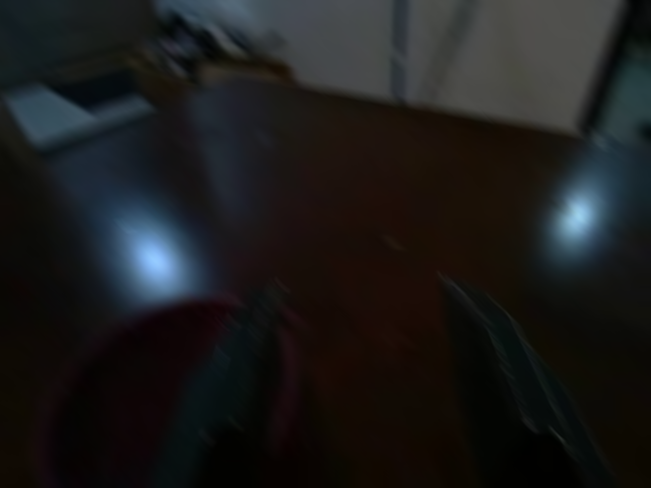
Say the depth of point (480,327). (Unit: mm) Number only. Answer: 84
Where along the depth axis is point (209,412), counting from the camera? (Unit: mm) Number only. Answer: 68
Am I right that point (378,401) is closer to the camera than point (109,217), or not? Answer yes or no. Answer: Yes
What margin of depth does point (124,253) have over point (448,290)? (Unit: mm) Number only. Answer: 229
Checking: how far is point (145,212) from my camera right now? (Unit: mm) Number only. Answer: 380
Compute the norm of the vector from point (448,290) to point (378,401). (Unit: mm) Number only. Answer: 128
